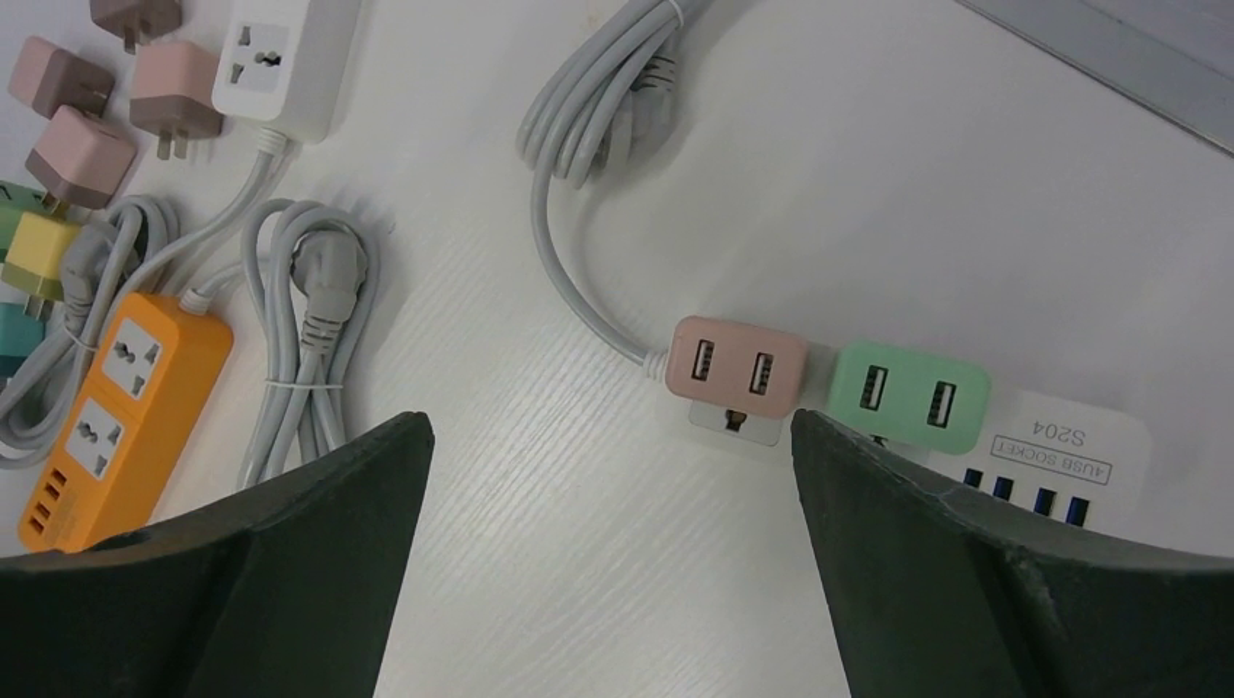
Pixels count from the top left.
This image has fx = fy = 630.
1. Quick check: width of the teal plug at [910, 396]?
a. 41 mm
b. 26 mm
b. 26 mm
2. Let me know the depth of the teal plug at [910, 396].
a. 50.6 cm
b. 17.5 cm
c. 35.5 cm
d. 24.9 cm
b. 17.5 cm
